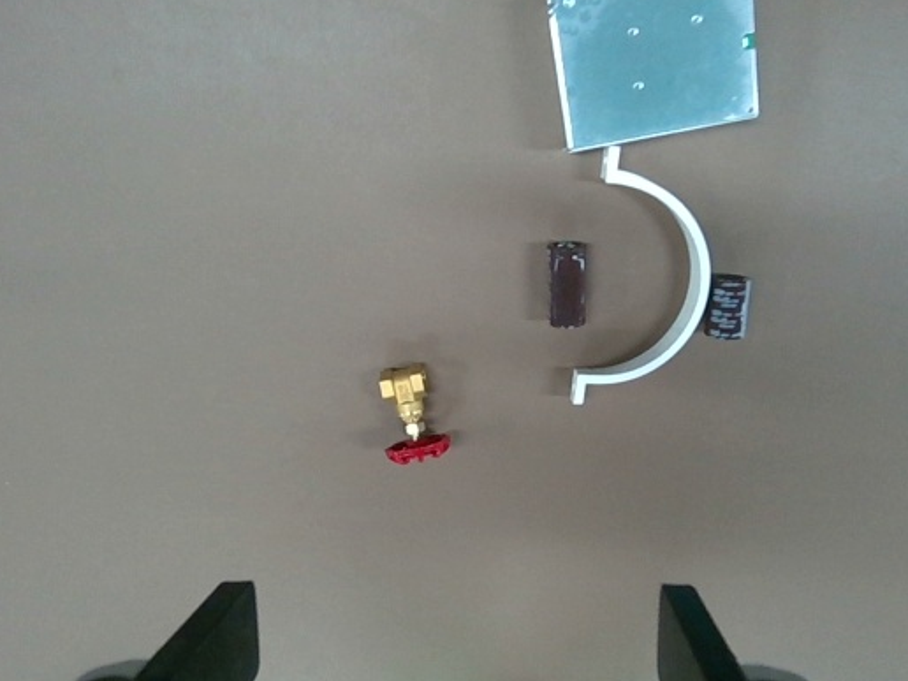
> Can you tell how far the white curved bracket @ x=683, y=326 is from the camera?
approximately 529 mm
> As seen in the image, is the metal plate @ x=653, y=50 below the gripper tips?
no
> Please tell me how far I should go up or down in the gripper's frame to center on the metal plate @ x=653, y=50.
up 241 mm
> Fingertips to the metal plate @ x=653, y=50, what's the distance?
approximately 399 mm
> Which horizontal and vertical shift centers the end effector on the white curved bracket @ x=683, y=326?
right 152 mm and up 60 mm
